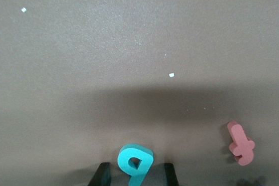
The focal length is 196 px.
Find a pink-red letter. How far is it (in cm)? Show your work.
Position in the image: (240, 144)
Opposite edges: (228, 123), (251, 161)
Size in the image = sqrt((251 - 228)^2 + (161 - 123)^2) = 44 px
Actual size ≈ 3.4 cm
Distance from the camera = focal length * actual size / size in the image = 196 * 3.4 / 44 = 15.1 cm
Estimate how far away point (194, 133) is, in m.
0.150
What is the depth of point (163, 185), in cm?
15.8
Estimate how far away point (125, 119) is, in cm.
14.7
